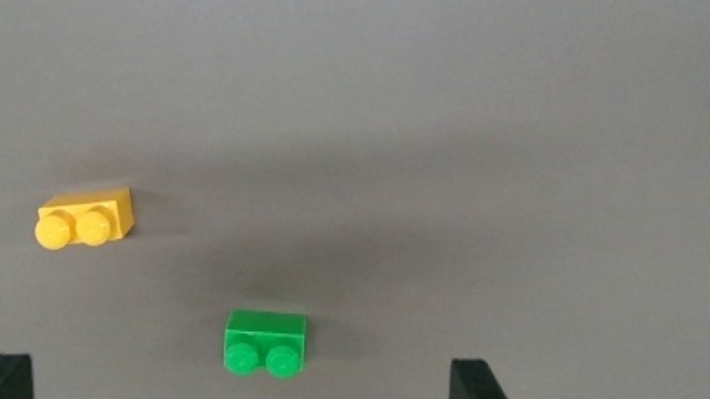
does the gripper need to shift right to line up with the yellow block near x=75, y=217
No.
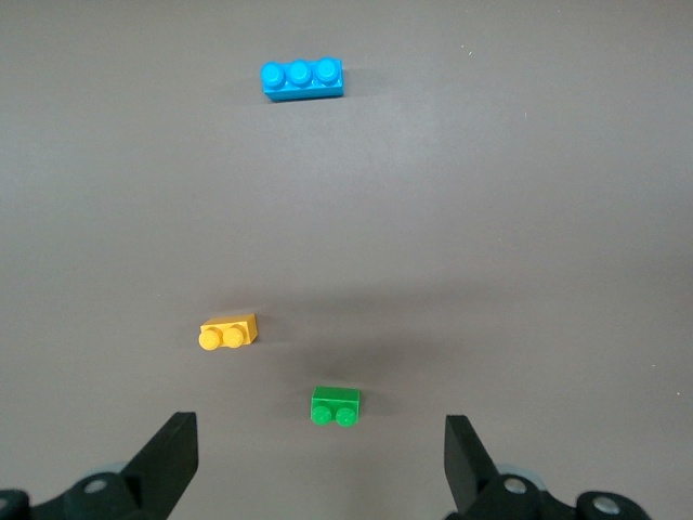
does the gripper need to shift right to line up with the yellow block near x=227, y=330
No.
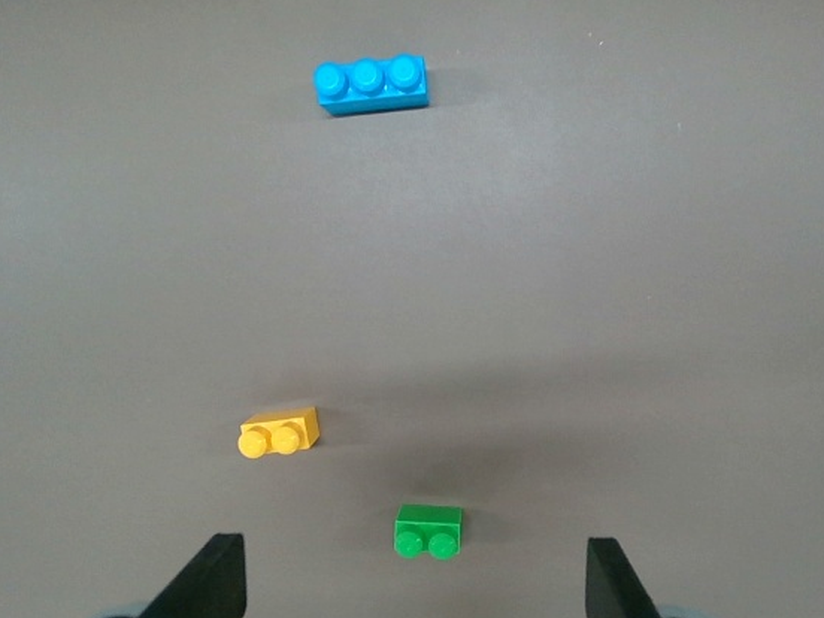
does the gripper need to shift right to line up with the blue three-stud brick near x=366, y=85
No.
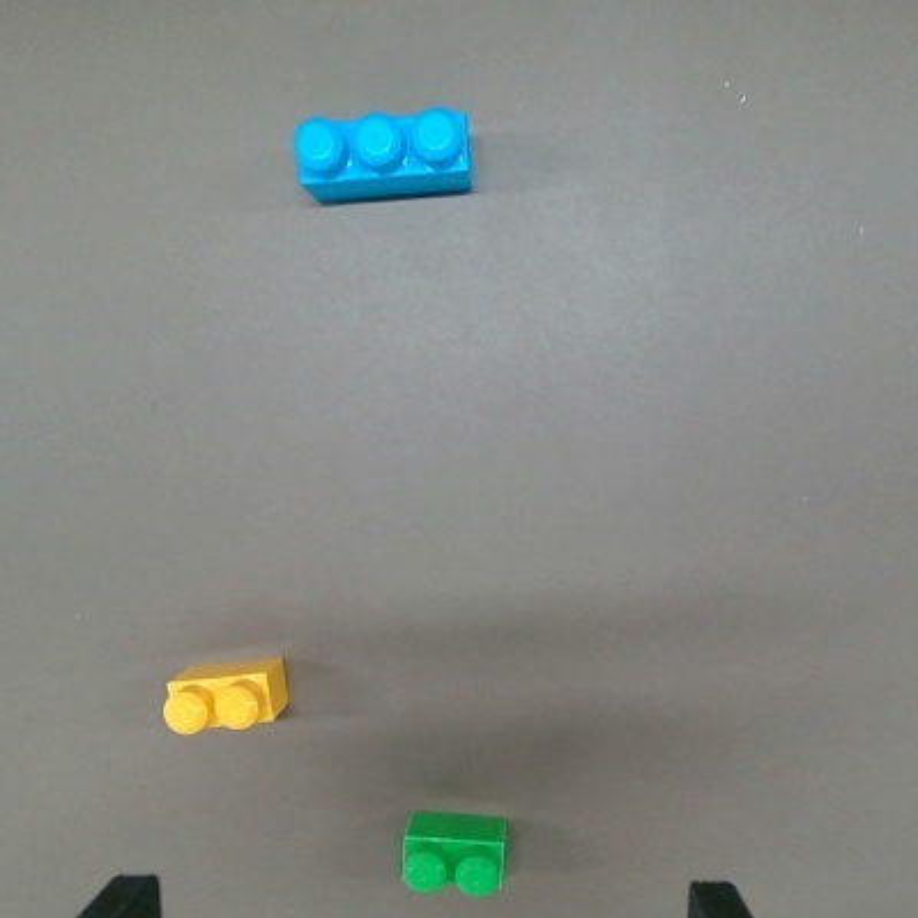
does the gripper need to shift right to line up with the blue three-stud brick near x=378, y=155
No.
